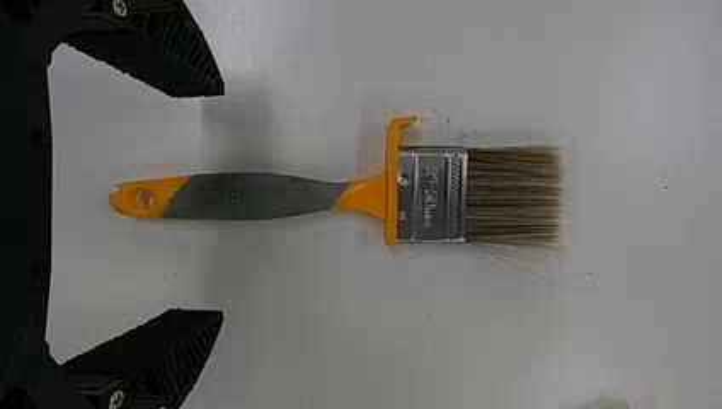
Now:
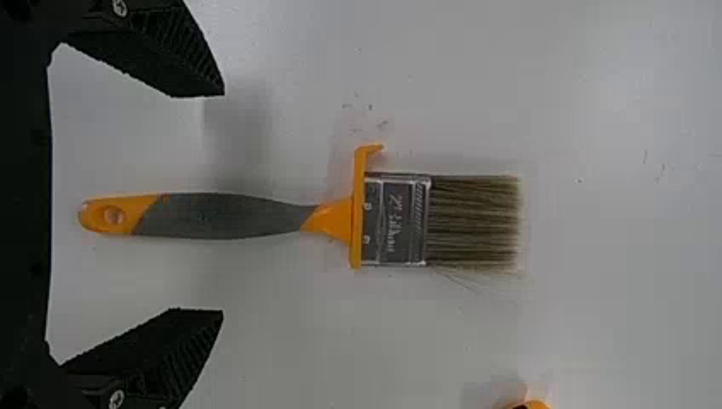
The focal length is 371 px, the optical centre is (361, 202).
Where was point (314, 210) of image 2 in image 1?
moved
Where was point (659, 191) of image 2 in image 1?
out of view
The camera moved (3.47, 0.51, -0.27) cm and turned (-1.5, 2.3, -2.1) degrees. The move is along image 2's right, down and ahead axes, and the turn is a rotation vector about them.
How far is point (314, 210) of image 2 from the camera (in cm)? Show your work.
In image 1: it moved, so can't triangulate
Estimated depth ≈ 19.2 cm
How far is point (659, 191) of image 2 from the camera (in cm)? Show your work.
In image 1: out of view, so can't triangulate
Estimated depth ≈ 21.6 cm
